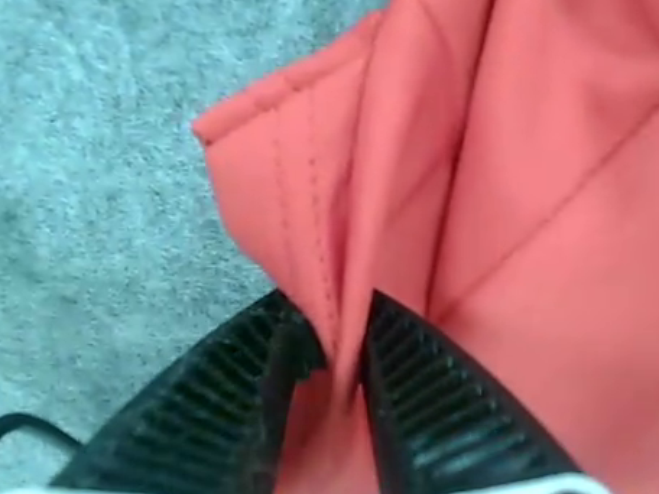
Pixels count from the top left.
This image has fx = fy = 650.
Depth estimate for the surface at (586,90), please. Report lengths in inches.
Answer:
That's 4.8in.
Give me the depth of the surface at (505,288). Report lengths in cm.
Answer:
I'd estimate 13.5cm.
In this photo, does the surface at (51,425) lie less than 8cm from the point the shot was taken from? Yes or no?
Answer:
No
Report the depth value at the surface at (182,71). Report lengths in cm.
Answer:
Close to 13.9cm.
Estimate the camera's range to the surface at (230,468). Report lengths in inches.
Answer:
I'd say 3.5in.
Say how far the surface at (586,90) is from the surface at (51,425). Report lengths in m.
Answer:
Around 0.172m, point to point.
